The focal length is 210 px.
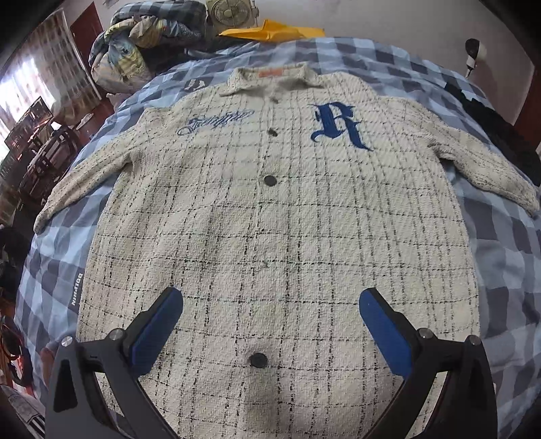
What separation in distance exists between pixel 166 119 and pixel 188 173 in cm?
22.0

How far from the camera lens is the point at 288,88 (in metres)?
0.353

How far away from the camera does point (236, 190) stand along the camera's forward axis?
24.0 cm

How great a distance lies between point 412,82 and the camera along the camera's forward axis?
37.6 cm

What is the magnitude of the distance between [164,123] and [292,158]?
294 millimetres

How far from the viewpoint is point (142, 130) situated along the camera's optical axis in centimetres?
33.2

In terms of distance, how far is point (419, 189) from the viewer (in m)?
0.215

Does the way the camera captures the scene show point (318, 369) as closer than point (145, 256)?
Yes

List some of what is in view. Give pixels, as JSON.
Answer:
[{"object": "fan", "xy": [230, 15]}, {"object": "yellow cloth", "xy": [270, 28]}, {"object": "checked bedspread", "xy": [507, 270]}]

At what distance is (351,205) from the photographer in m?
0.218

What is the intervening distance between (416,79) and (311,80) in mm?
391

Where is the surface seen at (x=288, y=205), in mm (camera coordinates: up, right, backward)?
(26, 19, -225)

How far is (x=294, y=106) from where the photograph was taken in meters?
0.322

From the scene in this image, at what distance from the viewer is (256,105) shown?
1.100 feet

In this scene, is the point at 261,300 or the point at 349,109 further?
the point at 349,109

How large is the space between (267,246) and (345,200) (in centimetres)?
10.0

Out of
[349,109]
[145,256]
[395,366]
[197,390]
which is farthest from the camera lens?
[349,109]

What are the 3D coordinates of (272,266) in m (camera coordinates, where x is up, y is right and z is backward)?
(-0.034, 0.001, -0.197)
